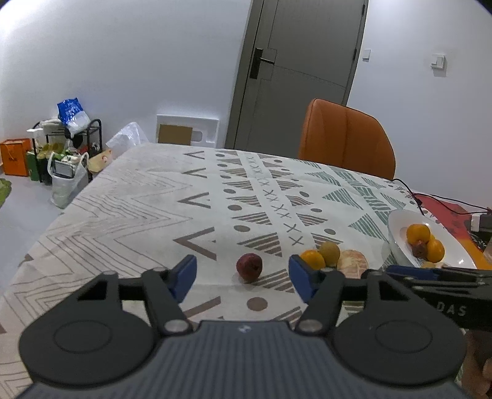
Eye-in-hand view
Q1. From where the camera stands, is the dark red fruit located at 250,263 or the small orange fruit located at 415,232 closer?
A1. That would be the dark red fruit.

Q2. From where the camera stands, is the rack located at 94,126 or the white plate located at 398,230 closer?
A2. That would be the white plate.

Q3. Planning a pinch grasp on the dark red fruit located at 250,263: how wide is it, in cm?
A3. Around 2.5 cm across.

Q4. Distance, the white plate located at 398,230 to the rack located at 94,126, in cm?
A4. Roughly 189.2 cm in a straight line.

